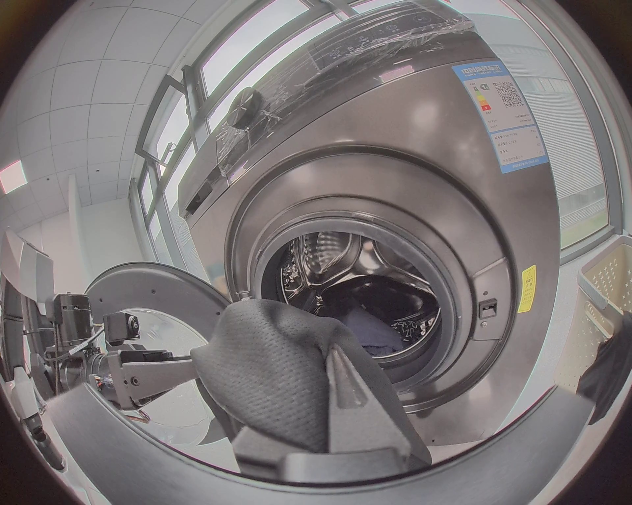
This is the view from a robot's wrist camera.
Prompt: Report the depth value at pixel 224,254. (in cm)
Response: Approx. 29 cm

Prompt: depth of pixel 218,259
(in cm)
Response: Approx. 31 cm

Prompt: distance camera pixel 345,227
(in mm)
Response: Approx. 179 mm

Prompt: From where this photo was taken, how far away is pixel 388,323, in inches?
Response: Approx. 19 in

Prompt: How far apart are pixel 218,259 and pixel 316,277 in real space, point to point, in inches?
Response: Approx. 14 in

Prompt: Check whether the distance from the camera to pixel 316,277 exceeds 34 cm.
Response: Yes

